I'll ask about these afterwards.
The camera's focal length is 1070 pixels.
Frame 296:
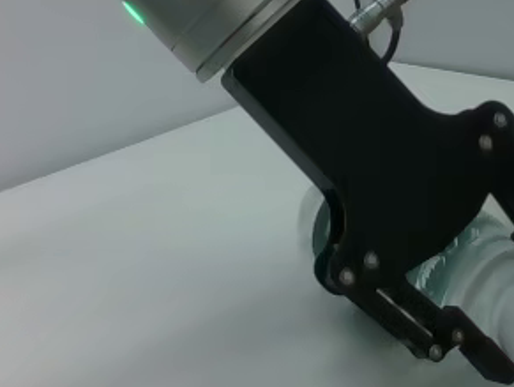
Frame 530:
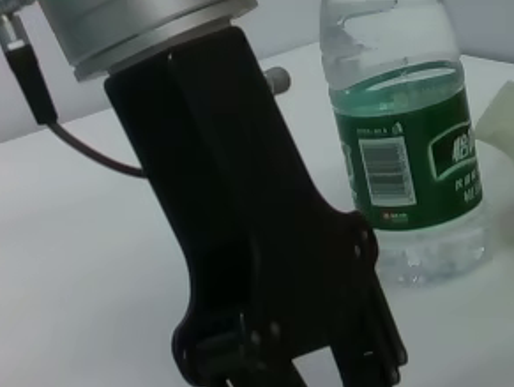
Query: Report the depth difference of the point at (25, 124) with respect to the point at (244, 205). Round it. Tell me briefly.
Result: 60 cm.
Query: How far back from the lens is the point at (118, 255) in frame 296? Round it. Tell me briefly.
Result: 65 cm from the camera.
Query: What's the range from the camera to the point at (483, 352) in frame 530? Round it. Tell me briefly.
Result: Depth: 41 cm.
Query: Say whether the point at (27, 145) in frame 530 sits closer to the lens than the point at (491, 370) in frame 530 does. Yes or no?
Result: No
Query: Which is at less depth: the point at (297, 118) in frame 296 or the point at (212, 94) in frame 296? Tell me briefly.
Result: The point at (297, 118) in frame 296, it seems.
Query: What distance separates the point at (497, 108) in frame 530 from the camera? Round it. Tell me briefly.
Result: Looks like 50 cm.
